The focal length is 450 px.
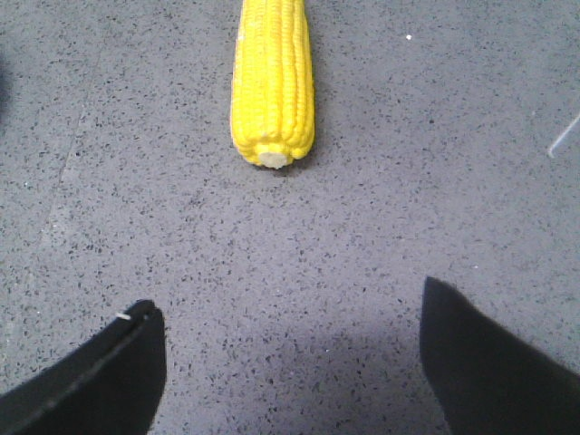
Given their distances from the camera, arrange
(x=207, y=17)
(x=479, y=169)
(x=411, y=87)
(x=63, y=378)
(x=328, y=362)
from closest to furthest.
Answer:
(x=63, y=378)
(x=328, y=362)
(x=479, y=169)
(x=411, y=87)
(x=207, y=17)

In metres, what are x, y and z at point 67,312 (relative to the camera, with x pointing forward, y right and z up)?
(0.240, -0.117, -0.056)

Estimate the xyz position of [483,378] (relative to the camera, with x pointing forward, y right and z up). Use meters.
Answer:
(0.086, 0.037, -0.033)

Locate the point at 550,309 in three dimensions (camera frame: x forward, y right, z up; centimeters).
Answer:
(25.2, 14.7, -5.7)

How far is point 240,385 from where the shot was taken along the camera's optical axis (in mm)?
227

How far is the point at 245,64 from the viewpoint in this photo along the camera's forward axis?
0.27m

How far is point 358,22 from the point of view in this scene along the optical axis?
352 millimetres

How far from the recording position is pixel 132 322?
9.9 cm

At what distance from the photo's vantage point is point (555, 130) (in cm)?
31.0

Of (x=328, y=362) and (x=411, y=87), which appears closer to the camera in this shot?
(x=328, y=362)

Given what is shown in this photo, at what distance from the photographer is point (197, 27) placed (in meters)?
0.34

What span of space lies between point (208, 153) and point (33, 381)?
0.22m

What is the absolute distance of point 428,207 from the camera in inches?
10.97

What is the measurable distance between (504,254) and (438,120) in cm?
10.2

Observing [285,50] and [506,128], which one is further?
[506,128]

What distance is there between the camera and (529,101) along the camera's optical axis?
321mm

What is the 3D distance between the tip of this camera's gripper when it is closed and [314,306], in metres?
0.13

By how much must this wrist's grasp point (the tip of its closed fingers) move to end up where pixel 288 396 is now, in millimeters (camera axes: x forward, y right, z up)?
(109, -2, -63)

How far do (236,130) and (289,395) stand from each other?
5.82 inches

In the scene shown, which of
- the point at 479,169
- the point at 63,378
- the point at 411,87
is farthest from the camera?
the point at 411,87

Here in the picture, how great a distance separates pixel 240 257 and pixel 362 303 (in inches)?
2.89

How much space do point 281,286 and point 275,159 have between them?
0.07 meters

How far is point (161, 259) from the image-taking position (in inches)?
10.07

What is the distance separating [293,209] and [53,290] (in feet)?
0.46

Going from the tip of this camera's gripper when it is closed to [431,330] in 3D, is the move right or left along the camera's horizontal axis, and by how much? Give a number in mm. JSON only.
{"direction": "right", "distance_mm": 33}

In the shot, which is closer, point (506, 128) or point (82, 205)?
point (82, 205)

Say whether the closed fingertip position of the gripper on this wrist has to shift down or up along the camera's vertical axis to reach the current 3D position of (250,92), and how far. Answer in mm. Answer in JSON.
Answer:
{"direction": "up", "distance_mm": 98}
